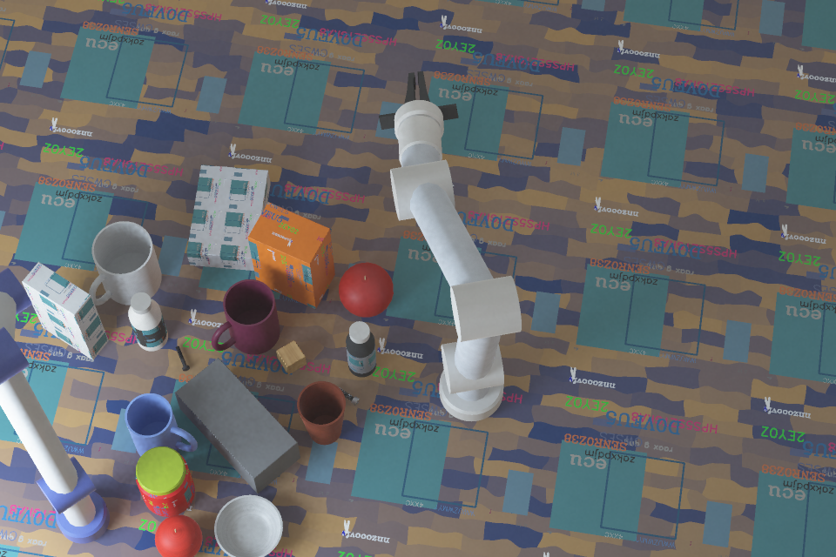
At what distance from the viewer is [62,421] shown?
2859 mm

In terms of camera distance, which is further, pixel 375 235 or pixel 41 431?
pixel 375 235

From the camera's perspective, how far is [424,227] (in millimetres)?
2594

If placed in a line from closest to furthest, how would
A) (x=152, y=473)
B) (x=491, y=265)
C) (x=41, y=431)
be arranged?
(x=41, y=431) < (x=152, y=473) < (x=491, y=265)

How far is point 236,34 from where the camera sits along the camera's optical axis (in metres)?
3.144

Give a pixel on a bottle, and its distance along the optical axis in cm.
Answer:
(147, 322), 281.8 cm

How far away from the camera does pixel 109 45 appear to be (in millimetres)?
3136

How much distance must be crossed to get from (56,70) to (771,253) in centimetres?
118.5

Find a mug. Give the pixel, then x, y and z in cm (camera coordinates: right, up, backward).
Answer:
[155, 425], at (-39.1, -21.9, -285.1)

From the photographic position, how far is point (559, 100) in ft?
10.126

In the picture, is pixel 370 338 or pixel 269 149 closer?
pixel 370 338

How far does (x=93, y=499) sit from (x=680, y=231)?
987 mm

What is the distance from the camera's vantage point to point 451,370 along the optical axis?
2.737m

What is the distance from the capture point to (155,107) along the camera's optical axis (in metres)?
3.086

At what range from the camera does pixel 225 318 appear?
111.74 inches

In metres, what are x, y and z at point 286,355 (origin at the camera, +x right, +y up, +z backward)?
(-0.196, -0.115, -2.867)

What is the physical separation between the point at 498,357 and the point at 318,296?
0.329 meters

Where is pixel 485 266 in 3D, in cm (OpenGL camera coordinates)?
(8.8, 1.5, -250.1)

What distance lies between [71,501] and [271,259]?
1.544ft
